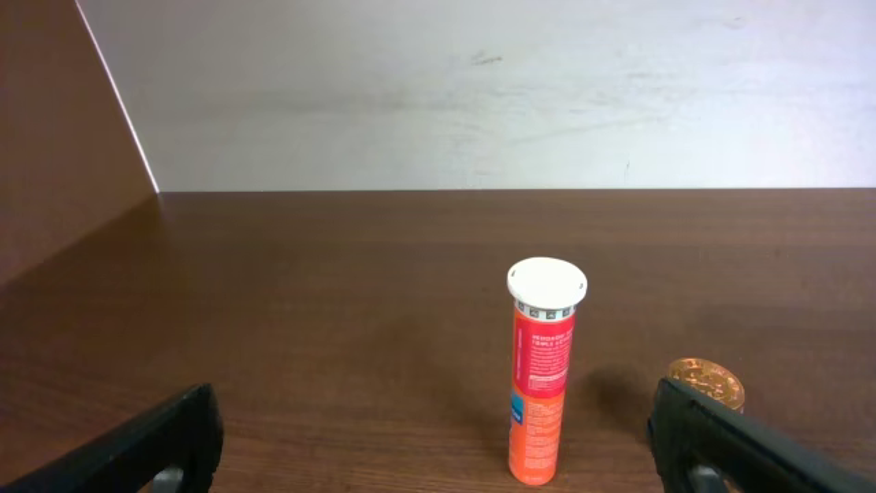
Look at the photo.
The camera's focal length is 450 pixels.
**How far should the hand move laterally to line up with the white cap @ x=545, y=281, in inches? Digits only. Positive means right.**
1.8

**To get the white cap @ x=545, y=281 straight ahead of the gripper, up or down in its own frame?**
down

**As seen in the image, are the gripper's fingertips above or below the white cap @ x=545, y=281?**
below

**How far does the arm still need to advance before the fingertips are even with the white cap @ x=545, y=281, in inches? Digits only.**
3.6

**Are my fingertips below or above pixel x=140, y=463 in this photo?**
above

